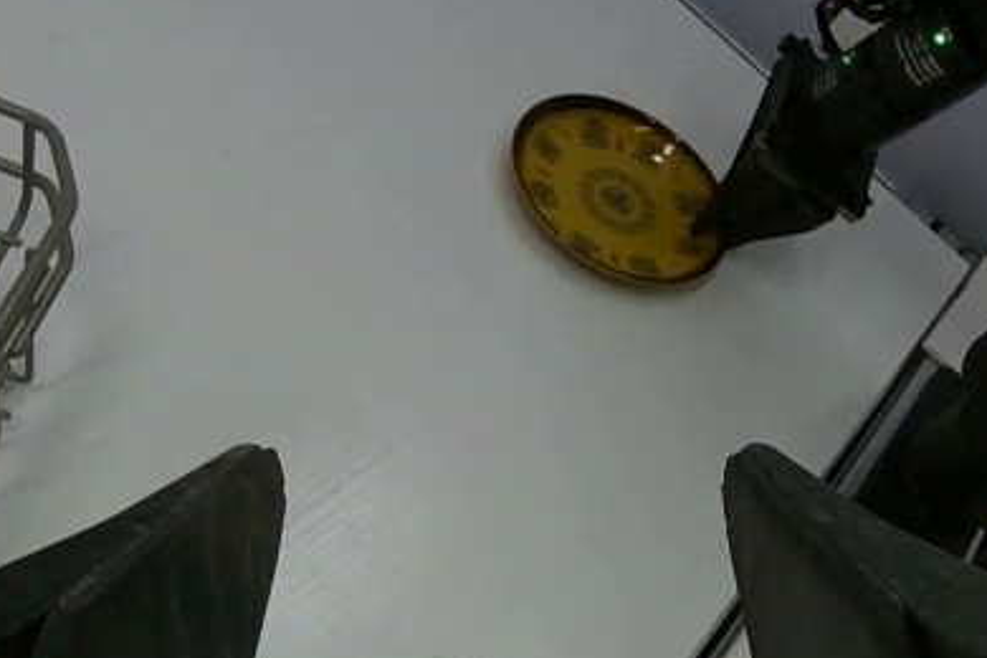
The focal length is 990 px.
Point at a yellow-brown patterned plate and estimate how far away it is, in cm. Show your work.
Position in the image: (616, 191)
Opposite edges: (520, 126), (718, 258)
Size in the image = sqrt((718 - 520)^2 + (258 - 126)^2) = 238 px
Real size ≈ 14.8 cm
Distance = focal length * real size / size in the image = 990 * 14.8 / 238 = 61.6 cm
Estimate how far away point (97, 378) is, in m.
0.425
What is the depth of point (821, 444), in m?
0.591
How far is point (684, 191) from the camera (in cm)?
65.1
